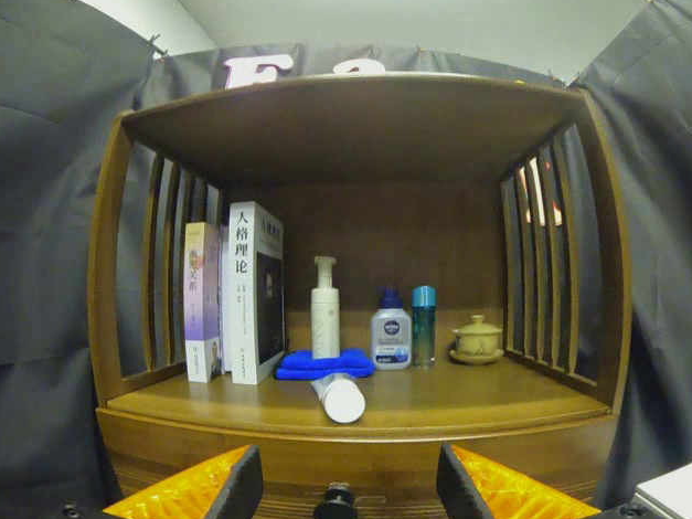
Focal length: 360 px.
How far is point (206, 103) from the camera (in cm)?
32.7
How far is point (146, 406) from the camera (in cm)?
32.2
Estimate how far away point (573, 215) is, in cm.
38.8
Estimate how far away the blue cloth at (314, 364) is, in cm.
49.9
